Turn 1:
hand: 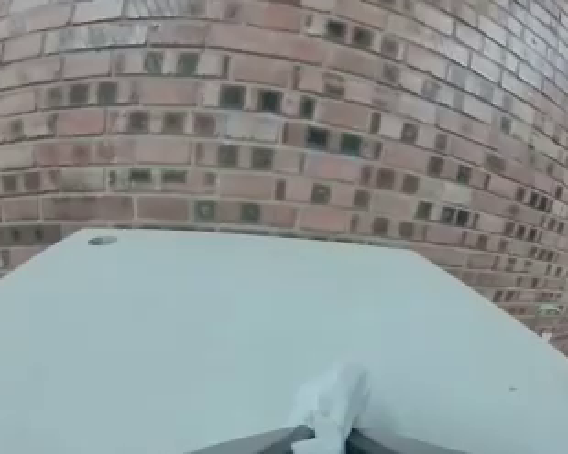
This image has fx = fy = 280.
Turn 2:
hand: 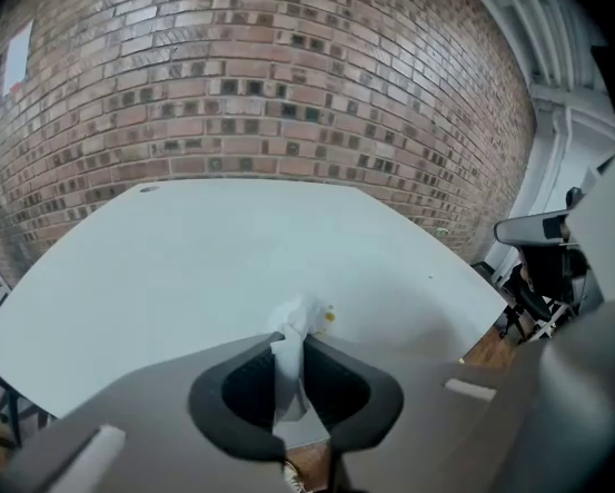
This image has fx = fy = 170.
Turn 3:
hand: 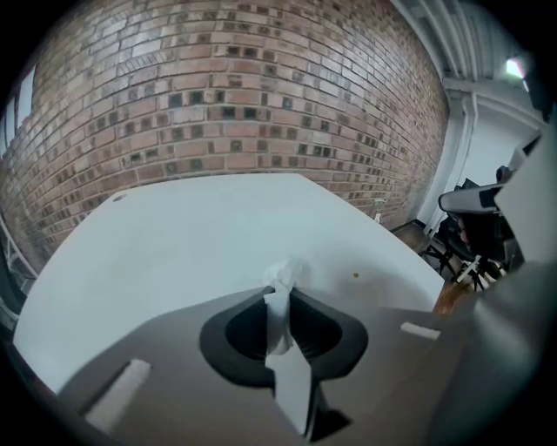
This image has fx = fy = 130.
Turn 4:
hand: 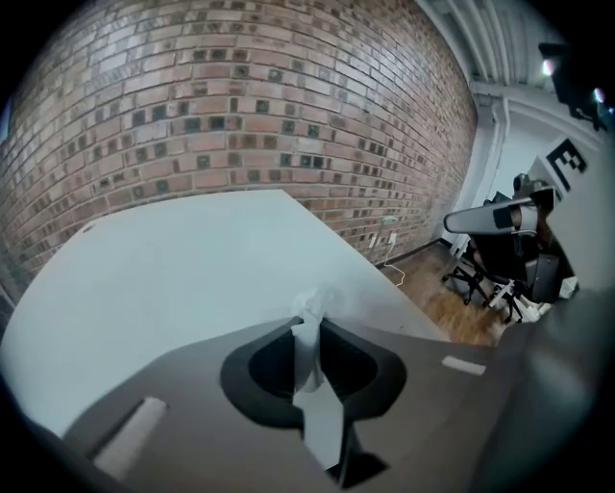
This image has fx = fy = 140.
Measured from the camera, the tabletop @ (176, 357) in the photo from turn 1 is 22 centimetres away.
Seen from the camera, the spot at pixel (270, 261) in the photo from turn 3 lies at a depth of 16 centimetres.
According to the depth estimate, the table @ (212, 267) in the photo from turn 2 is 16 centimetres from the camera.
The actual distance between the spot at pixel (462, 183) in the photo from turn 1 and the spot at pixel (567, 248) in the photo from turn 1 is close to 69 centimetres.
